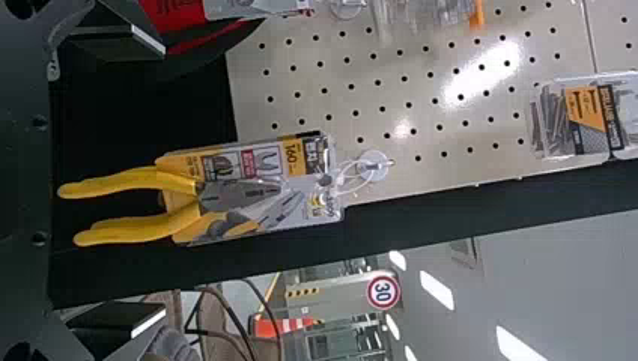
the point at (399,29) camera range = 352 mm
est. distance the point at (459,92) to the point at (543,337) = 3216 mm
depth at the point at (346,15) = 348 mm
